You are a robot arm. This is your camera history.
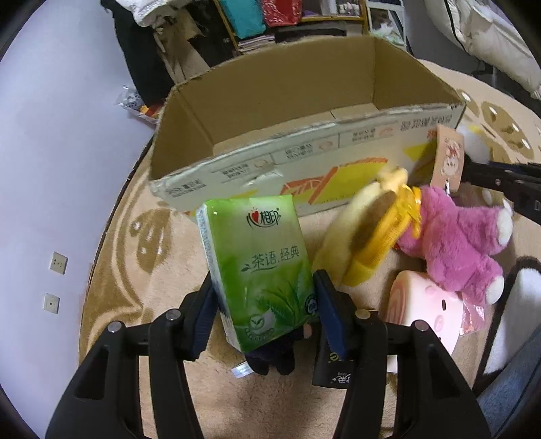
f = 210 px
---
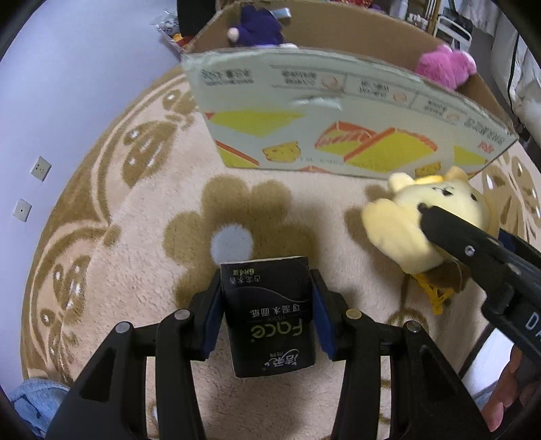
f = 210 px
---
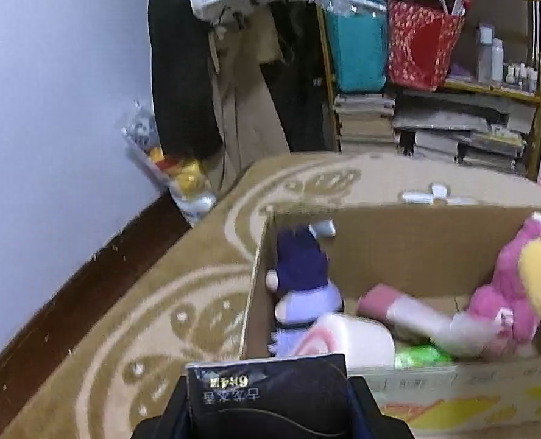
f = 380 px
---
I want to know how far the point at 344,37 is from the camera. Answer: 39.2 inches
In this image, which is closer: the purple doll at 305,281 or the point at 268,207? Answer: the purple doll at 305,281
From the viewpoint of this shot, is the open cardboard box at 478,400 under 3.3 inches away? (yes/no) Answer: no
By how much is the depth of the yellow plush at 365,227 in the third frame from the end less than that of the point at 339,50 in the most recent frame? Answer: 36.1 inches
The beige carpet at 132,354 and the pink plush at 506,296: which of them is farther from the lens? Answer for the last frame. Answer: the beige carpet
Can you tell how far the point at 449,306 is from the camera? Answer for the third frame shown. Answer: 12.9 inches
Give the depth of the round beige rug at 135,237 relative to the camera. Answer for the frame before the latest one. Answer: 6.1 inches
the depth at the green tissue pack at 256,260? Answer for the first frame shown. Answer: 3.7 inches
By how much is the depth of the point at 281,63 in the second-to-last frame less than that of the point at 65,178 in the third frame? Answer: 38.0 inches
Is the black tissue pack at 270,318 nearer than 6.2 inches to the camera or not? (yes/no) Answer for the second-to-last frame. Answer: yes
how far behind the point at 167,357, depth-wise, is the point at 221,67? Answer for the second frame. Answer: 1.1 inches
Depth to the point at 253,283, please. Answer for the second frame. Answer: 3.8 inches
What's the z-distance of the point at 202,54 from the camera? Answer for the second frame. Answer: 2.8 inches
